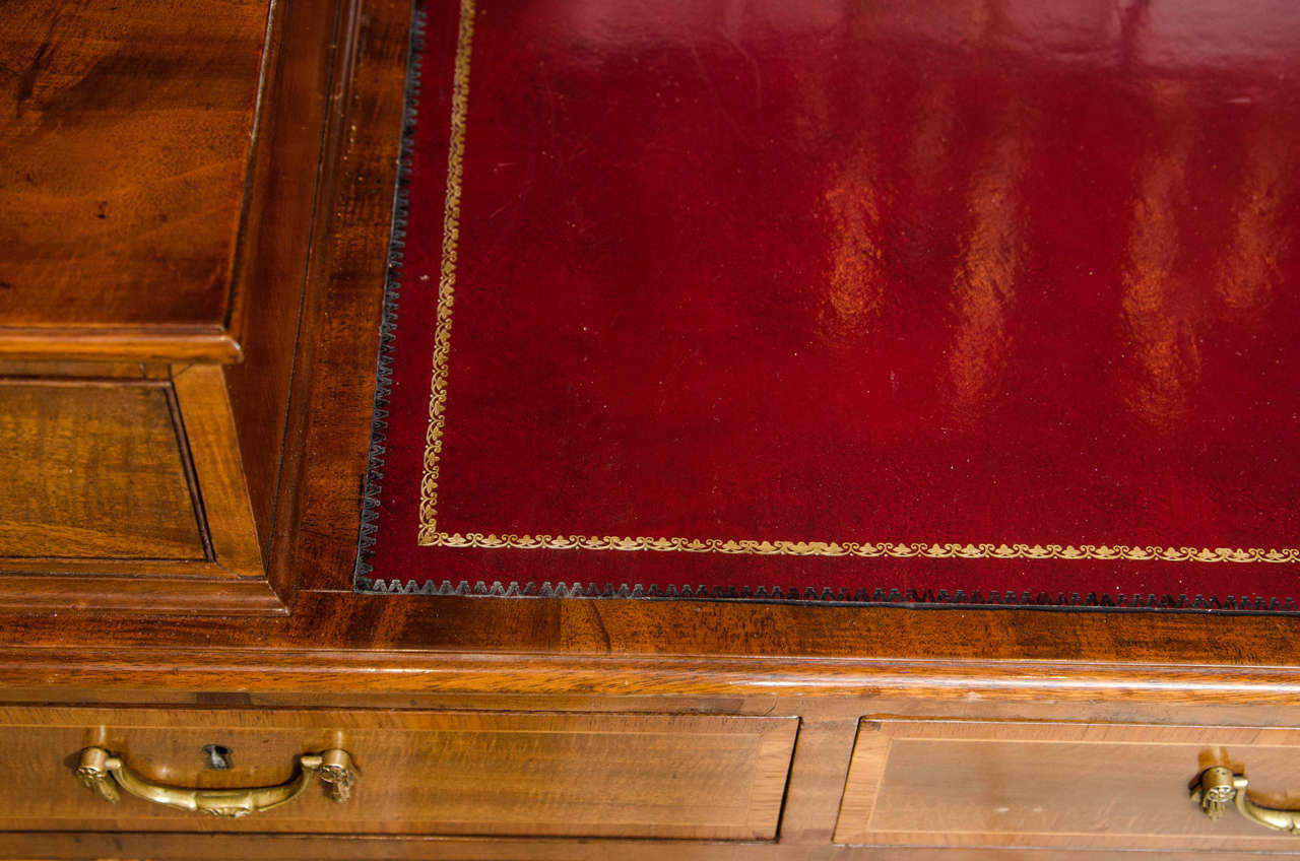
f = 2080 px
- Compute the depth of the brass hardware @ <217, 800> in camera coordinates.
- It's 947 mm away.
- For this photo, is point <1259, 106> or the wooden edge banding @ <217, 468> closer to the camera?
- It's the wooden edge banding @ <217, 468>.
- Depth comparison between point <296, 620> and point <531, 64>: which is farther?
- I'd go with point <531, 64>.
